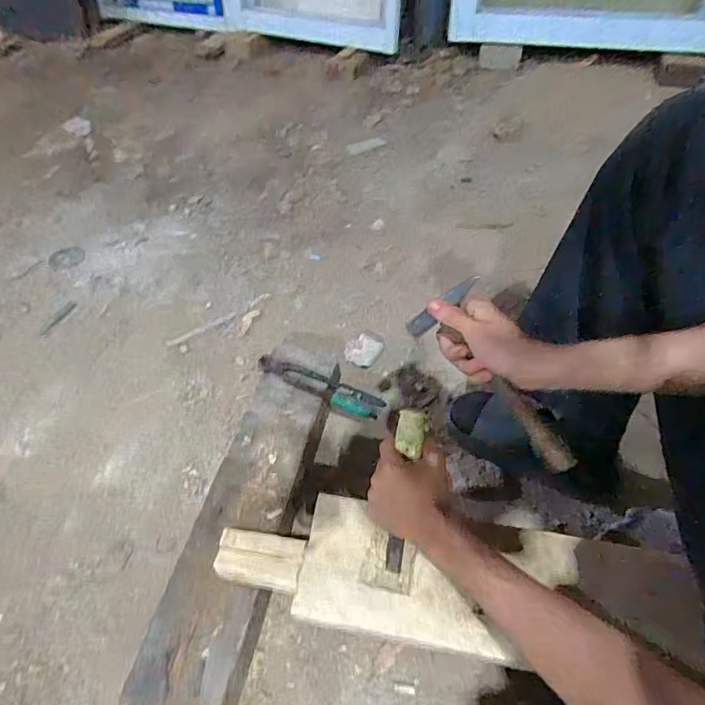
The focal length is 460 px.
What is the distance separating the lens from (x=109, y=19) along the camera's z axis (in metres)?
2.202

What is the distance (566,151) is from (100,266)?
1224mm

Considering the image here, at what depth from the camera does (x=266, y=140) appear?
4.567 feet

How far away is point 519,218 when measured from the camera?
1.076 meters

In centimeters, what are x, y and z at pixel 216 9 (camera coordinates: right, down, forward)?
(-58.9, -148.5, 198.2)

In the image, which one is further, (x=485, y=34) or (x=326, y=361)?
(x=485, y=34)

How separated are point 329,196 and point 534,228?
1.659 ft

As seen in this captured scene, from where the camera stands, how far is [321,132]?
1374mm

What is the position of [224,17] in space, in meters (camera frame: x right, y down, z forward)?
(-0.562, -1.468, 2.002)

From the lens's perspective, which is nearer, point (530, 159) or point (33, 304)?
point (33, 304)

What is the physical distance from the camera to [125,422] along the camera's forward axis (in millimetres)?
817

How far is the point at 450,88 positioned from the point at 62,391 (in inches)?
56.23

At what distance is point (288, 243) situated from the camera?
109.0 centimetres

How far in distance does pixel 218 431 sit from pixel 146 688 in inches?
14.55

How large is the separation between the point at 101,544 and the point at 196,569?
0.195 m

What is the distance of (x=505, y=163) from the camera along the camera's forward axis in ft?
3.945

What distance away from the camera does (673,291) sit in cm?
48.0

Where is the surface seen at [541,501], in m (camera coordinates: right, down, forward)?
(0.275, 0.217, 0.667)

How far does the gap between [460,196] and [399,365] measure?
55.3 cm

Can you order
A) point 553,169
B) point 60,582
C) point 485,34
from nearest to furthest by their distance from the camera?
point 60,582, point 553,169, point 485,34

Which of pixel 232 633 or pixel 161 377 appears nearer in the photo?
pixel 232 633

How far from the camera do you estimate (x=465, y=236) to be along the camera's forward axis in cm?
105.1

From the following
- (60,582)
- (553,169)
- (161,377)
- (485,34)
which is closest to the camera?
(60,582)
